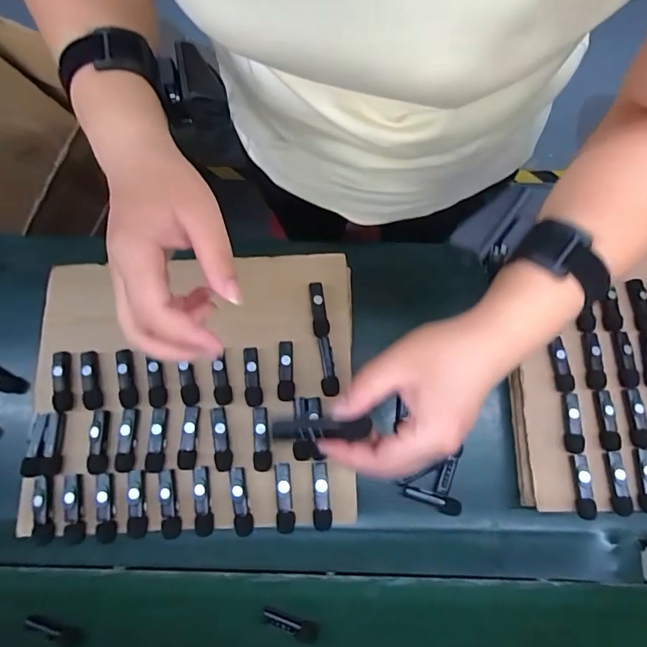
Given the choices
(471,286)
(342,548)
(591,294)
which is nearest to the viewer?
(591,294)

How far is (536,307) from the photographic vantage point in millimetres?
262

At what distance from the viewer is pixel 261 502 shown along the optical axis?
44.6 cm

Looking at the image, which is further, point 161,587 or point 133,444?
point 161,587

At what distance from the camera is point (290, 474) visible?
1.478ft

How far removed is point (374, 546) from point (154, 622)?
263 millimetres

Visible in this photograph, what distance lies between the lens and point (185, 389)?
47.3 cm

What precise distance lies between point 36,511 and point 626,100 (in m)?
0.625

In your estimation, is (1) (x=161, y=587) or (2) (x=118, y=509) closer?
(2) (x=118, y=509)

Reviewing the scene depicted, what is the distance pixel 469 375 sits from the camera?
25.3 cm

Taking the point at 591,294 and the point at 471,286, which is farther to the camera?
the point at 471,286

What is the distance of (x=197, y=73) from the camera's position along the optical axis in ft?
1.002

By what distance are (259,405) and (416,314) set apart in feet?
0.834

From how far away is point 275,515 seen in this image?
0.444 meters

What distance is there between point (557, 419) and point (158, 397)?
0.445m

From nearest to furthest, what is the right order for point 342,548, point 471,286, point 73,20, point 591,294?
point 591,294 → point 73,20 → point 342,548 → point 471,286

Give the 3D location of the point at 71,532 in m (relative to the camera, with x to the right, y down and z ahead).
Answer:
(-0.254, 0.211, 0.448)

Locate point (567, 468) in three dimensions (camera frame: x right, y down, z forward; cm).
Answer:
(26.9, 16.0, 46.7)

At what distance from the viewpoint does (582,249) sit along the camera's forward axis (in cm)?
26.2

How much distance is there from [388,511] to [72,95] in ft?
1.627

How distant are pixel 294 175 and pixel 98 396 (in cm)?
31.8

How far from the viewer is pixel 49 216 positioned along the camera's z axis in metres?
0.727

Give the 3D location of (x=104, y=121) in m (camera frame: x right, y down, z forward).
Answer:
(-0.139, -0.128, 0.276)
